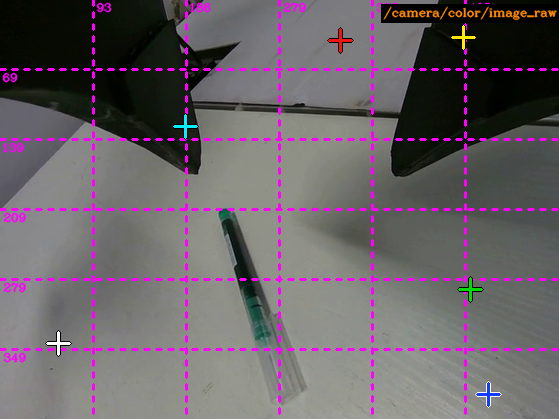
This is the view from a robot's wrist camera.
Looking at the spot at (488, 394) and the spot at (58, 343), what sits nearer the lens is the spot at (488, 394).
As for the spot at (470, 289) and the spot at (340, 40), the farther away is the spot at (340, 40).
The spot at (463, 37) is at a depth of 9 centimeters.
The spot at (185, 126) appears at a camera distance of 12 centimeters.
